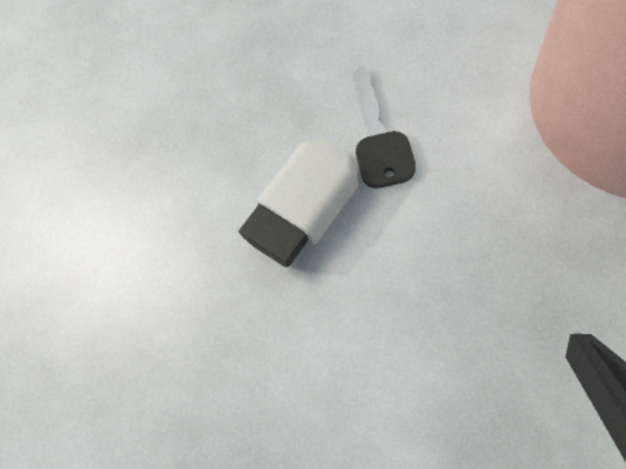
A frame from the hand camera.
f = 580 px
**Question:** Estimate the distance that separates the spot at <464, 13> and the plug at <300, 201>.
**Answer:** Roughly 11.1 cm

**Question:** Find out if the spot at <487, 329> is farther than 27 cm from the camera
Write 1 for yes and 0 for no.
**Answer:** 0

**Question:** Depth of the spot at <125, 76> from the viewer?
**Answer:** Roughly 25.4 cm

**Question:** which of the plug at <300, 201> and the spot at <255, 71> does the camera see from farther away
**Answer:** The spot at <255, 71>

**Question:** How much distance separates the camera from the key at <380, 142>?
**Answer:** Roughly 22.1 cm

